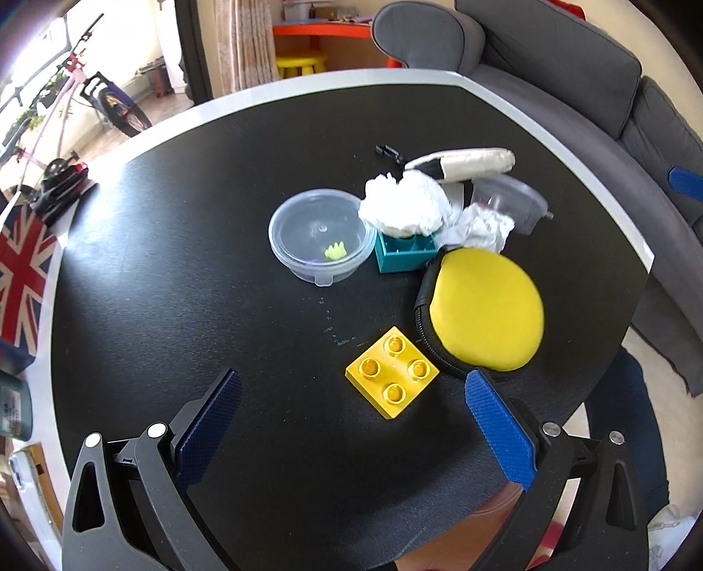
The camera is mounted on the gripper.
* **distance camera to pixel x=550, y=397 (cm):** 13.0
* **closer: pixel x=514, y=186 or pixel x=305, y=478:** pixel x=305, y=478
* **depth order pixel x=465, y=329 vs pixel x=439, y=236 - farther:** pixel x=439, y=236
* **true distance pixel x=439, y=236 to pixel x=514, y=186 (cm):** 6.6
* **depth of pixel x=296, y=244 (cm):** 14.9
